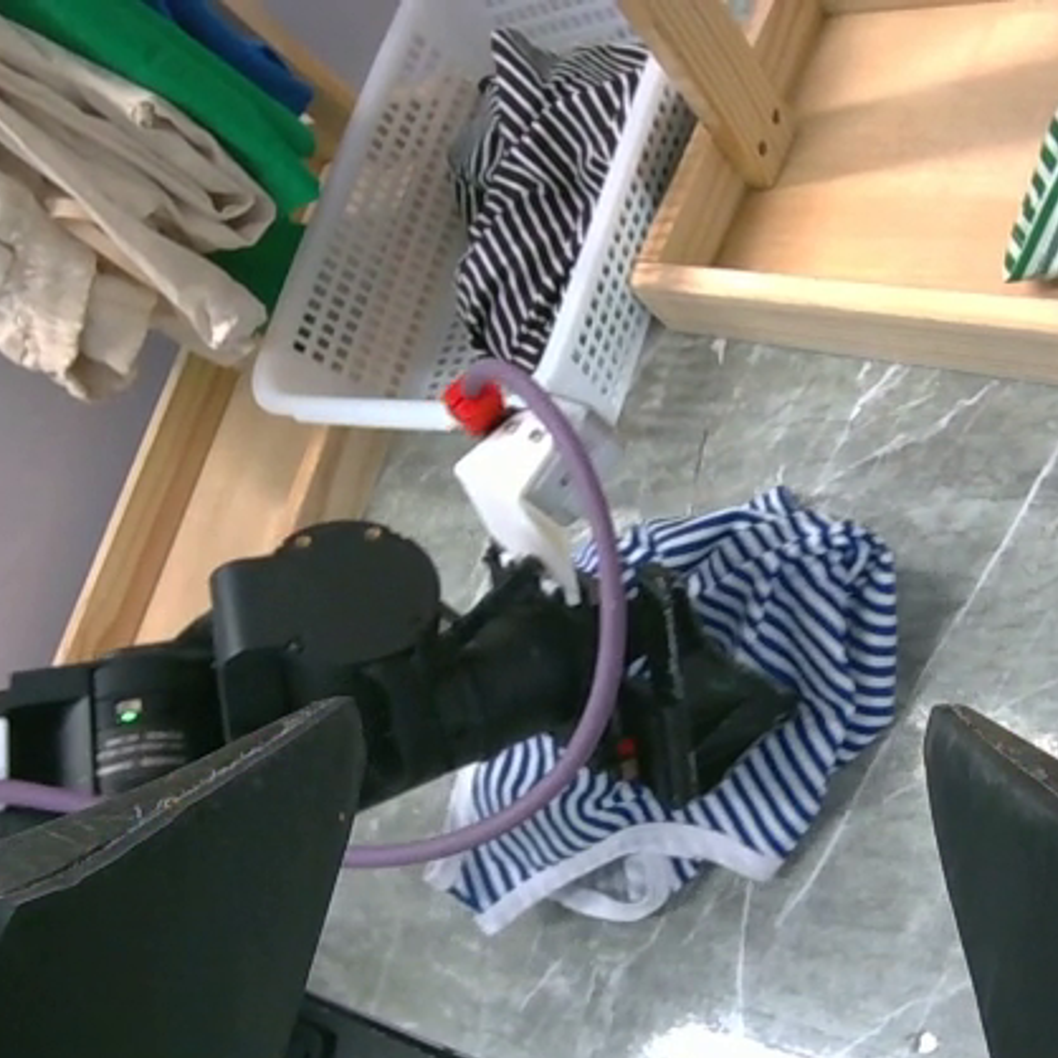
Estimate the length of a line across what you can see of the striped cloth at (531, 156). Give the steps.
Physical span ≈ 19.1 cm
Edge pixels: (469, 334), (567, 54)
Span in pixels = √((567 - 469)² + (334 - 54)²) = 297 px
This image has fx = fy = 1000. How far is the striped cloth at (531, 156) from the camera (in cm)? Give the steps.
Depth = focal length · physical span / span in pixels = 1000 · 19.1 / 297 = 64.3 cm
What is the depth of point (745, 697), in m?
0.426
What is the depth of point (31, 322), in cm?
59.3
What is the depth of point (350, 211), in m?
0.673
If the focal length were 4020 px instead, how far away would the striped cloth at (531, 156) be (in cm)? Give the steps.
Depth = focal length · physical span / span in pixels = 4020 · 19.1 / 297 = 258.5 cm
